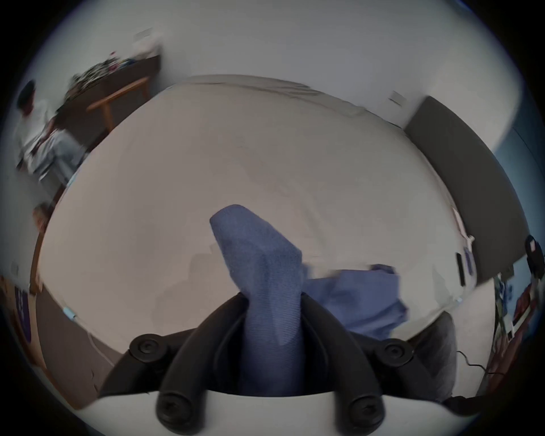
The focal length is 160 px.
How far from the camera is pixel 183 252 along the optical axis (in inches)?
9.39

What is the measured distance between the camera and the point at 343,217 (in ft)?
1.11

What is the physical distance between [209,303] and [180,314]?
5.0 cm

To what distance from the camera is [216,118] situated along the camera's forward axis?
0.47 metres

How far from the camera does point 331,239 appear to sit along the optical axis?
11.95 inches

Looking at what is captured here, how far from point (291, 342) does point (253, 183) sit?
1.020 ft

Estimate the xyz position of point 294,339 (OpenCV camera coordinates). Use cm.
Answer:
(1.1, 6.0, 6.5)

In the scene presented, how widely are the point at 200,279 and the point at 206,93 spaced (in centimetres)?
85.9

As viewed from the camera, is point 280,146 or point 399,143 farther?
point 399,143

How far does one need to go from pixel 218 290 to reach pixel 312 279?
0.494 ft

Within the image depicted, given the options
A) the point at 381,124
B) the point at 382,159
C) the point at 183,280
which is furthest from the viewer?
the point at 381,124

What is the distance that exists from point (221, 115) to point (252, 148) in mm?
242

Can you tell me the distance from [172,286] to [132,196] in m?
0.23

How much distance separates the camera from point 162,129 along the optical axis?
0.41 meters

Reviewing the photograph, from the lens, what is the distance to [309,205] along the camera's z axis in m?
0.34

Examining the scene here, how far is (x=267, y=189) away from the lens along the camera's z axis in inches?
13.27

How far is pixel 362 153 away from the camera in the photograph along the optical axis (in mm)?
524

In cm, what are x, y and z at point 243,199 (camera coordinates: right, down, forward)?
(-5.8, -3.7, 31.3)

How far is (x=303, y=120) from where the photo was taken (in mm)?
567

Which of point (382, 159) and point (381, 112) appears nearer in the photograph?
point (382, 159)

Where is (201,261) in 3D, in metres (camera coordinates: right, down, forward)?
(-0.114, 0.070, 0.238)

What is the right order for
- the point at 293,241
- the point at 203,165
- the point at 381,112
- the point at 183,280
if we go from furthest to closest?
the point at 381,112
the point at 203,165
the point at 293,241
the point at 183,280

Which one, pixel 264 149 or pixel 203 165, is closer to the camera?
pixel 203 165
